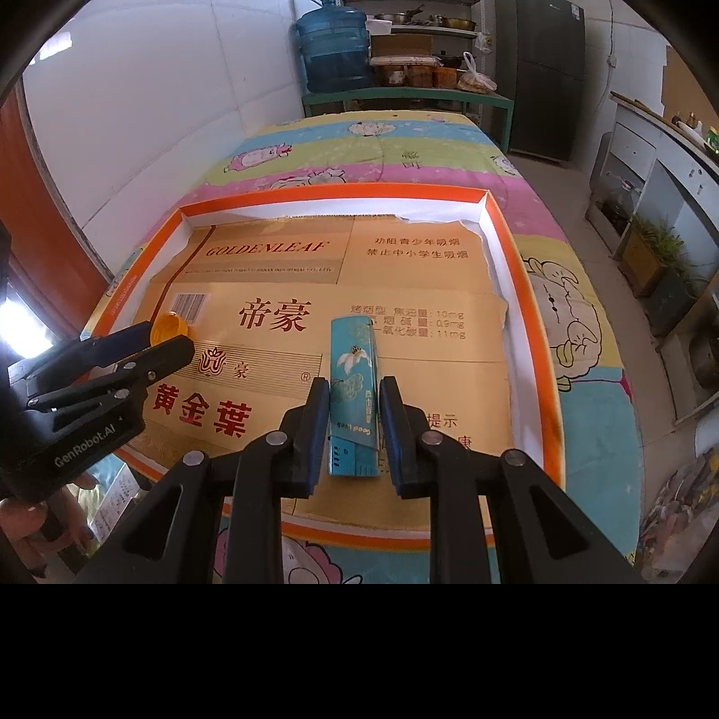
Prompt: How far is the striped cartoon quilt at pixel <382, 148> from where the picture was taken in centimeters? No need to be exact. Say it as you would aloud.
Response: thirty-four centimetres

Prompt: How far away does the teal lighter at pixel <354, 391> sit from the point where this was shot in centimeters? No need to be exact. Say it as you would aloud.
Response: twelve centimetres

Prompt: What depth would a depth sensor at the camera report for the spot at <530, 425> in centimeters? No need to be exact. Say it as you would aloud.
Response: eleven centimetres

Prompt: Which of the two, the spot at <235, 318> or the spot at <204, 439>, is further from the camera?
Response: the spot at <235, 318>

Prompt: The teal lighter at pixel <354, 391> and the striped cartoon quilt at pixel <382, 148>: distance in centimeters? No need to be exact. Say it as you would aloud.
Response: thirty-five centimetres

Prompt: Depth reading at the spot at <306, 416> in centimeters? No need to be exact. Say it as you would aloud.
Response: nine centimetres

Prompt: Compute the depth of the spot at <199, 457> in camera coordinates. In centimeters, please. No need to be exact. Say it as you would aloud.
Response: six centimetres

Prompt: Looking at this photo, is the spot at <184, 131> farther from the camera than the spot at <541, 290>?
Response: yes

